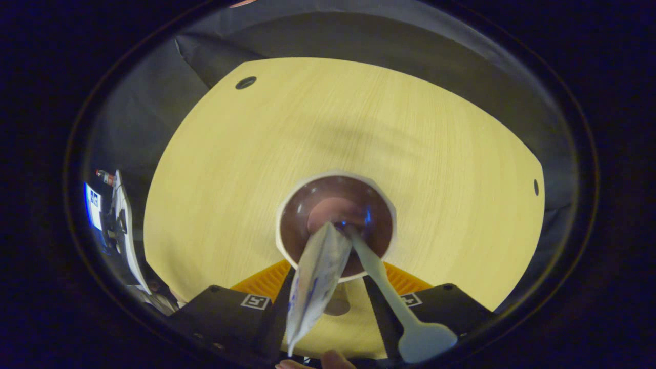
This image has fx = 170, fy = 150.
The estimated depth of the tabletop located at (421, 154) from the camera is 21 cm.
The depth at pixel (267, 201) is 20 cm.
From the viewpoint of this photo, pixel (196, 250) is 18 cm away.
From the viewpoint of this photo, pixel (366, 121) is 22 cm away.
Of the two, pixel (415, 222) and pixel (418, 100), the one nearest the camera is pixel (415, 222).
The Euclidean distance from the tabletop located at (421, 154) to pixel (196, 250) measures 39 cm.
